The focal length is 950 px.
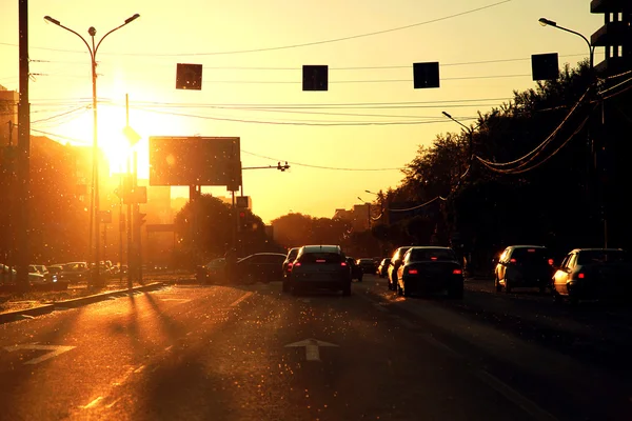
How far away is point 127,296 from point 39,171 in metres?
46.7

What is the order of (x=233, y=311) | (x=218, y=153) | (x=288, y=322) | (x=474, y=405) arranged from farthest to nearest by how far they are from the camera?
(x=218, y=153) > (x=233, y=311) > (x=288, y=322) > (x=474, y=405)

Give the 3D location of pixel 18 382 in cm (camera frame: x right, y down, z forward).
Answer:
(-339, 196, 1087)

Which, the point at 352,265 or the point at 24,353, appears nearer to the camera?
the point at 24,353

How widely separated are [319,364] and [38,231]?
70.7 m

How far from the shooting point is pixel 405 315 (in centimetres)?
2233

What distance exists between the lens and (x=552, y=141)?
55.8 meters

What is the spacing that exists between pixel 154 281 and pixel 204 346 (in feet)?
124

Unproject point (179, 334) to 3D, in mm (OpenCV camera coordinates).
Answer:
(-2474, 2244, 17281)

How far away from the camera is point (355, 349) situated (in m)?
14.3

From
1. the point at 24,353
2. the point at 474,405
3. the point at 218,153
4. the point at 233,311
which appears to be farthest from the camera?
the point at 218,153

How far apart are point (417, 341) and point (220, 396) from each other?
659cm

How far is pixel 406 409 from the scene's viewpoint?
28.4 ft

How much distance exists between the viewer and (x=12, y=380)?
435 inches

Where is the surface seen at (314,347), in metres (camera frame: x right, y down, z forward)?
(-0.02, 2.09, 14.49)

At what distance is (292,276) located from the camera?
32594 millimetres

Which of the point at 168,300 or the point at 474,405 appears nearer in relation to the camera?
the point at 474,405

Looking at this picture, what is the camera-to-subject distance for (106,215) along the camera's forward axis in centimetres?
5131

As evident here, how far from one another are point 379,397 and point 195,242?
66.9 metres

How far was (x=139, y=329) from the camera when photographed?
60.4ft

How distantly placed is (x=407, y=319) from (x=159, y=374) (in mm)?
10183

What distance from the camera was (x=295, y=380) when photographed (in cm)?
1078
